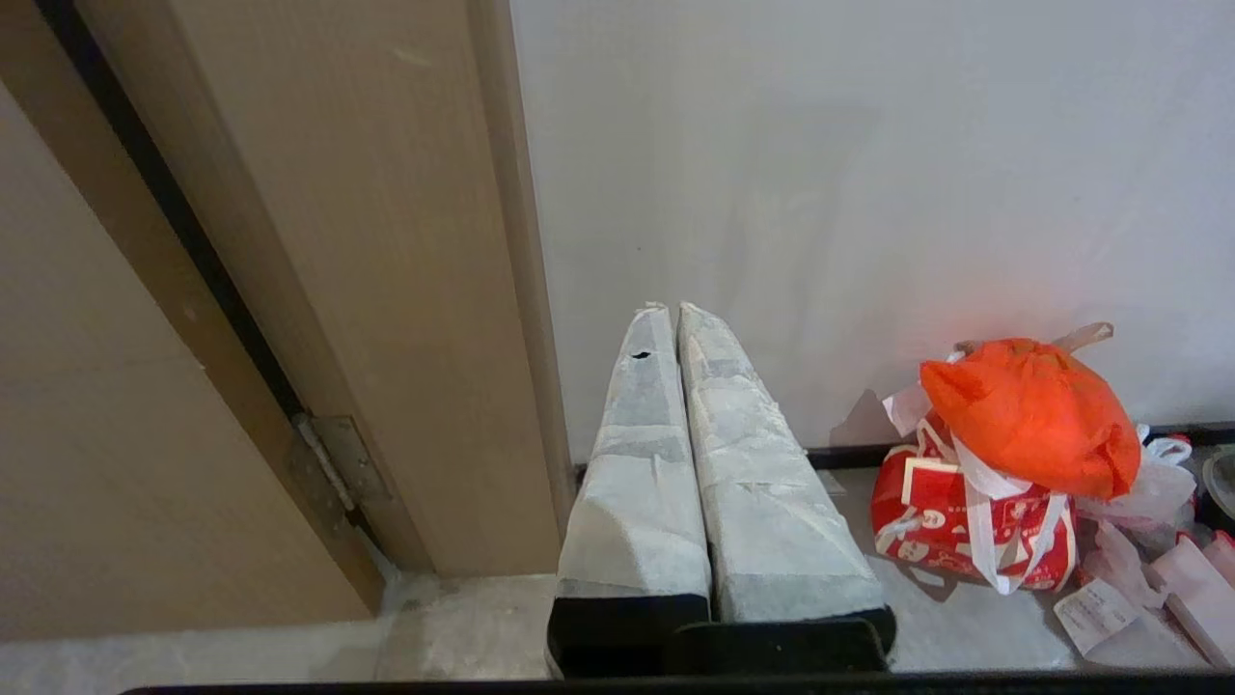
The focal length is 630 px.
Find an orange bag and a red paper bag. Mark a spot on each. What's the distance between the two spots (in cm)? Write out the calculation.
Orange bag: pixel (1023, 402), depth ≈ 68.2 cm
Red paper bag: pixel (923, 500), depth ≈ 74.6 cm
Difference in the image plane ≈ 14.4 cm
Depth difference = 74.6 - 68.2 = 6.4 cm
Total distance = sqrt(difference in the image plane^2 + depth difference^2) = sqrt(14.4^2 + 6.4^2) = 15.8 cm
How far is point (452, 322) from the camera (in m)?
0.554
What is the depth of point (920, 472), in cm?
74.4
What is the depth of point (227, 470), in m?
0.595
